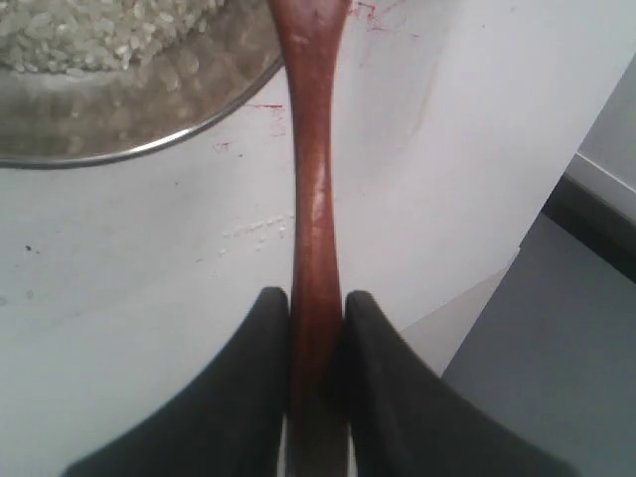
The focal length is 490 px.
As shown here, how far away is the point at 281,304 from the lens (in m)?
0.111

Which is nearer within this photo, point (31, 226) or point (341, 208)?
point (31, 226)

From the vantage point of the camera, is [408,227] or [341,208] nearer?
[341,208]

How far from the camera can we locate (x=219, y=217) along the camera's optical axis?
0.913 ft

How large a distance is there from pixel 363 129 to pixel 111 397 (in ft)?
0.773

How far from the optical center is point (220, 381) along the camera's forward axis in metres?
0.080

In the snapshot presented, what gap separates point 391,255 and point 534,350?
838mm

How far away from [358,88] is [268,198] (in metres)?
0.083

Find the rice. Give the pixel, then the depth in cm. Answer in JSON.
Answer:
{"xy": [90, 30], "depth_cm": 14.1}

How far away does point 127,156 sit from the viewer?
0.139 meters

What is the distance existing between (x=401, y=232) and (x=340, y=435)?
33.3cm

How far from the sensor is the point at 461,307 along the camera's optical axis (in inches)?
26.62

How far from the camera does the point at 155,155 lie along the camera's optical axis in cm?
22.8

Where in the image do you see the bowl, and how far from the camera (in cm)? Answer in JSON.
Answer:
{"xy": [150, 148], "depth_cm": 14.2}

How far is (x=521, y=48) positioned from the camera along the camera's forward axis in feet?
1.197

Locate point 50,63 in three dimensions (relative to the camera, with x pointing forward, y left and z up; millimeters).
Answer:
(140, 76, 44)

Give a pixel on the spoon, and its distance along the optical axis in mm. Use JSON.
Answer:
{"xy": [316, 190], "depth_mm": 104}

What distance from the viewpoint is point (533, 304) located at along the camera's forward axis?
1.123 meters

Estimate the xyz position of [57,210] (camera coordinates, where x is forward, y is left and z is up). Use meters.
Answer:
(0.214, 0.113, 0.003)
